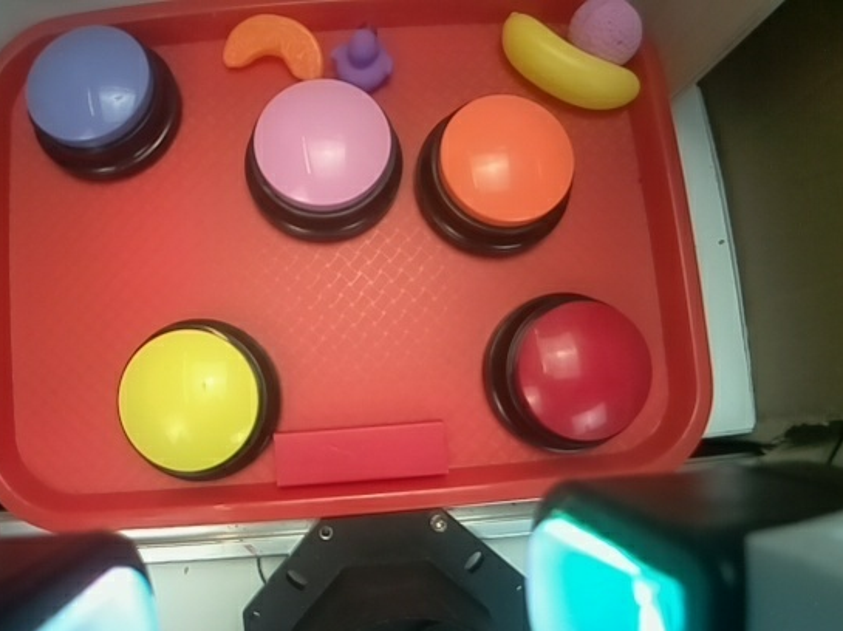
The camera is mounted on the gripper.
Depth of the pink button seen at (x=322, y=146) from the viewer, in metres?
0.255 m
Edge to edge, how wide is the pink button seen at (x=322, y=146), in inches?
2.9 in
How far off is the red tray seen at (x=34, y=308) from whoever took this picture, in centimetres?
28.1 cm
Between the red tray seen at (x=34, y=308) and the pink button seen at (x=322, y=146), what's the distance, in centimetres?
18.4 cm
